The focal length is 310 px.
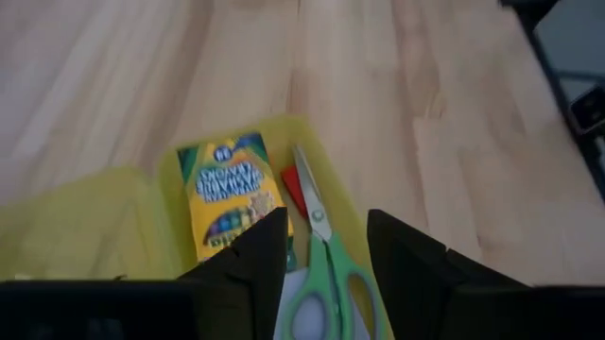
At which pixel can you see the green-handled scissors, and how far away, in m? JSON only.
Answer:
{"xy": [326, 269], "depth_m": 0.245}

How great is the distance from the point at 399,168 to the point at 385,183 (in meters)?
0.025

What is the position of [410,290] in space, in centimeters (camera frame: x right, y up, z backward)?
(2.6, -2.9, -7.5)

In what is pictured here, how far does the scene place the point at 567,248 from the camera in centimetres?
28.8

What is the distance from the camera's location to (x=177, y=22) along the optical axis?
1.256 ft

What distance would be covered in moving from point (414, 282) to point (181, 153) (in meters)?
0.222

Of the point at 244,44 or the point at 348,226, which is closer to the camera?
the point at 348,226

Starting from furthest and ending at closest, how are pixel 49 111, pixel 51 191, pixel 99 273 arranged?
pixel 49 111 → pixel 51 191 → pixel 99 273

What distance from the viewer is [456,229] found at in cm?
28.5

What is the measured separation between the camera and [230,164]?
0.254m

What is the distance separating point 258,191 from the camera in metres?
0.246

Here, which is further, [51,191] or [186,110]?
[186,110]

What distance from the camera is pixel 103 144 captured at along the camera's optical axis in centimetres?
28.9

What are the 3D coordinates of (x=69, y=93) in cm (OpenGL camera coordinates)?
(-24.3, 8.3, -31.4)

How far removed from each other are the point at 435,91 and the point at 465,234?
0.589ft

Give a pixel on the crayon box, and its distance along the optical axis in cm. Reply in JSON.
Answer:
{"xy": [225, 193], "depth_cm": 24.2}

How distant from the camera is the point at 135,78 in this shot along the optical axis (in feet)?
1.090

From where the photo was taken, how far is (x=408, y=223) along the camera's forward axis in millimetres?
283

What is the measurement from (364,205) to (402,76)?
18.6 centimetres
